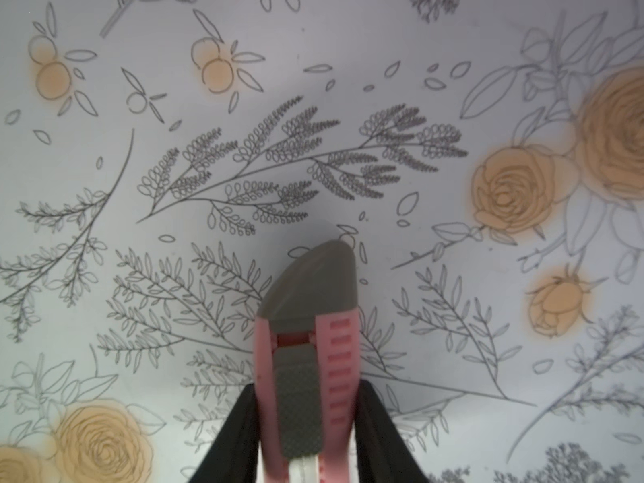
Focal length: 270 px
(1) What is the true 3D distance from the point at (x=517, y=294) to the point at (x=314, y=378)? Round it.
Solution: 3 in
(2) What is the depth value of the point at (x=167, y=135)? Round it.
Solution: 4 in
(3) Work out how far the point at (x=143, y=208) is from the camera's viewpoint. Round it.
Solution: 4 in
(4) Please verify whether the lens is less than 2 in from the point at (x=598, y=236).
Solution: no
